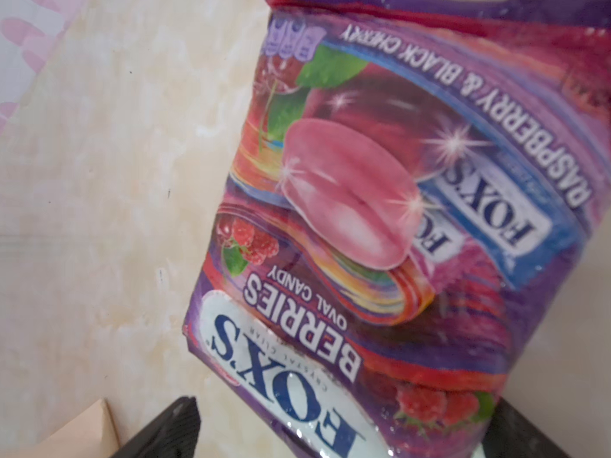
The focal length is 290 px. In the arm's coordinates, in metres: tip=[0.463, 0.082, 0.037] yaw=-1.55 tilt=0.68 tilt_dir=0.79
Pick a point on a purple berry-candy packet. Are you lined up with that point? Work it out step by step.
Purple berry-candy packet: pixel (373, 211)
Spot straight below the gripper: (364, 382)
Error right in the image: about 0.017 m
Error up in the image: about 0.060 m
Image right, in the arm's axes = (cos(yaw), sin(yaw)) = (cos(-1.55), sin(-1.55)) = (0.021, -1.000)
Image up, in the arm's axes = (-sin(yaw), cos(yaw)) = (1.000, 0.021)
Move = error right * image right + error up * image up = 0.017 * (0.021, -1.000) + 0.060 * (1.000, 0.021) = (0.060, -0.016) m
Target = tip + move = (0.463, 0.082) + (0.060, -0.016) = (0.523, 0.066) m
Distance to move = sqrt(0.060^2 + (-0.016)^2) = 0.062 m
Lined up (within 0.02 m)? 0.062 >= 0.02, so no
